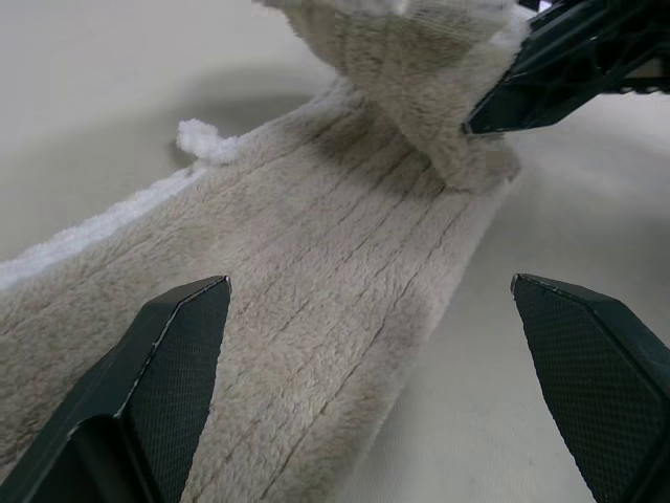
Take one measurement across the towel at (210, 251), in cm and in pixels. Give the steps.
Real size ~ 14.5 cm
Edges: (26, 251), (473, 251)
Size in the image = 473 - 26 = 447 px
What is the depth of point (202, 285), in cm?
8.8
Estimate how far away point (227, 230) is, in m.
0.132
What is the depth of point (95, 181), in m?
0.148
